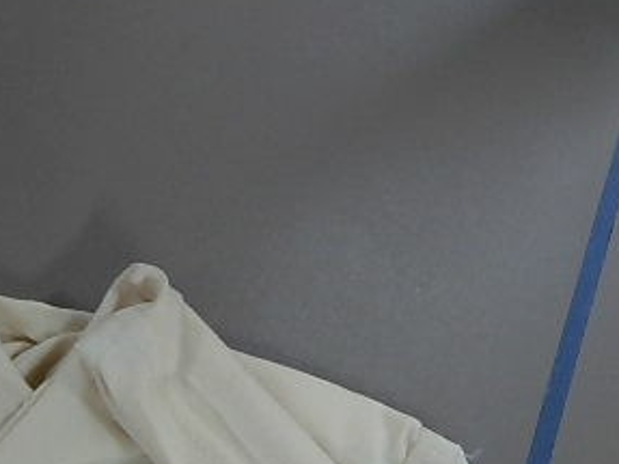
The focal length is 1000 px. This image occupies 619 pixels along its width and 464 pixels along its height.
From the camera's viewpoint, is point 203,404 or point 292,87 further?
point 292,87

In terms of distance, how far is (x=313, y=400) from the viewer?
13.69 inches

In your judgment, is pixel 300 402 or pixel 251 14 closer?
pixel 300 402

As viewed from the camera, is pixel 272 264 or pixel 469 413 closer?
pixel 272 264

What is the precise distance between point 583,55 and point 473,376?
0.526 ft

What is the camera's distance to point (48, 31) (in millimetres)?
335

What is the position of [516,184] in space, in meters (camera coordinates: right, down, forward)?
(0.084, -0.020, 0.415)

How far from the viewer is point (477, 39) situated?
16.70 inches

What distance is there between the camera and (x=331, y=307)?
0.361 m

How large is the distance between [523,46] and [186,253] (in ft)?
0.609

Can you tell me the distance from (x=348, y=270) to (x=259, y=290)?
0.037m

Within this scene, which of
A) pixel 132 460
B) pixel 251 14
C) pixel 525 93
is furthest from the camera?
pixel 525 93

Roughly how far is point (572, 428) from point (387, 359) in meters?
0.085

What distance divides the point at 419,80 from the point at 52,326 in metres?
0.179

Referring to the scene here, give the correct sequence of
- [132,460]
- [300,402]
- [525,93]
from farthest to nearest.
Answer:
1. [525,93]
2. [300,402]
3. [132,460]

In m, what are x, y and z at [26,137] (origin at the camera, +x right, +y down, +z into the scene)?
(-0.092, -0.031, 0.323)

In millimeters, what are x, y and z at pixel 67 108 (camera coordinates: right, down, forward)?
(-81, -41, 331)

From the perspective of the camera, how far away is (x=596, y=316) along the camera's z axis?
41.8 cm

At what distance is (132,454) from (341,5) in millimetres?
191

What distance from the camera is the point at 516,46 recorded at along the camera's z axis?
0.433 meters

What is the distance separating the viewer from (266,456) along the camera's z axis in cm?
33.5

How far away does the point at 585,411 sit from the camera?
0.403 metres

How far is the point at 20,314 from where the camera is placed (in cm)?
30.8
